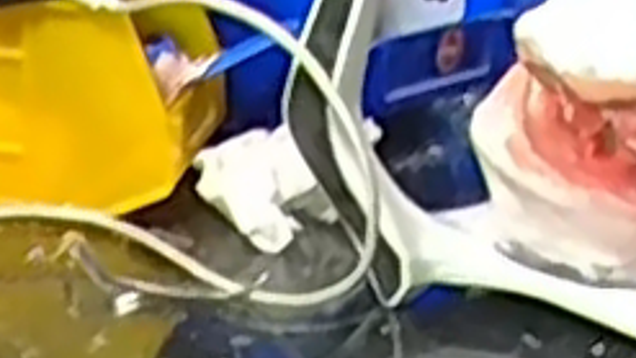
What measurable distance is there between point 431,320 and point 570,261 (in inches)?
2.15

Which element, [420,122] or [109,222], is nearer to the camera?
[109,222]

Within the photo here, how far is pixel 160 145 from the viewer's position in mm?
567

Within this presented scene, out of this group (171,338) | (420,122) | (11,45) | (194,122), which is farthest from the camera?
(420,122)

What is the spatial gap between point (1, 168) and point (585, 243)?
22.5 cm

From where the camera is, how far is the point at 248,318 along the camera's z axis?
1.703 feet

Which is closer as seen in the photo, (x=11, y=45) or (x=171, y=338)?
(x=171, y=338)

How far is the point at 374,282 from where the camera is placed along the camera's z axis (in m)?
0.538

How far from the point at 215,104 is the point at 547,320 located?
0.618 feet

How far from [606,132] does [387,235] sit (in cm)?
8.3

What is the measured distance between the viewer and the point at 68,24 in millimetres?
558

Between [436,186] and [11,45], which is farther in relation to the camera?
[436,186]

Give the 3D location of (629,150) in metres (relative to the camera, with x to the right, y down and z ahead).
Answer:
(0.100, -0.009, 0.489)

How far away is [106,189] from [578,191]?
18.0 cm

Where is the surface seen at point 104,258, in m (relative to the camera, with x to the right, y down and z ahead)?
(-0.079, 0.029, 0.564)

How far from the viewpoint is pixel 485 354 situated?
52.7 cm

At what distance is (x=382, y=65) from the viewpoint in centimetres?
65.9

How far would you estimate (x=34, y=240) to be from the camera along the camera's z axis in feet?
1.852

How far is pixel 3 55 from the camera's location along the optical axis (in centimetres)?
56.4

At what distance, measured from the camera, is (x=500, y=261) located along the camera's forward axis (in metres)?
0.528

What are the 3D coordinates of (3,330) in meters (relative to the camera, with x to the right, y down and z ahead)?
(-0.102, 0.050, 0.500)

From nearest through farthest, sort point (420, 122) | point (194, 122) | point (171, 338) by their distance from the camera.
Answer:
point (171, 338) → point (194, 122) → point (420, 122)

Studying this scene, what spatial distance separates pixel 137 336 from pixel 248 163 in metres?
0.110
